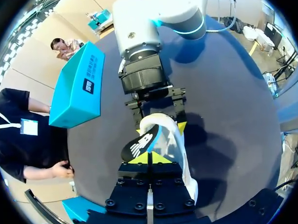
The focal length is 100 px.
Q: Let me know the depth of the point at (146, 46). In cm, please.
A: 16.8 cm
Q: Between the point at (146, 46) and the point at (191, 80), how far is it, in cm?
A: 17.0 cm
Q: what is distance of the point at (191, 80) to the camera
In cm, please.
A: 27.4 cm
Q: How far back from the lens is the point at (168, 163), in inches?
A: 3.5 in
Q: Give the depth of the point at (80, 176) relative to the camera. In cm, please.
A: 35.6 cm
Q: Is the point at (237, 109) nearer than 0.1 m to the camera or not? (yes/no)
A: no
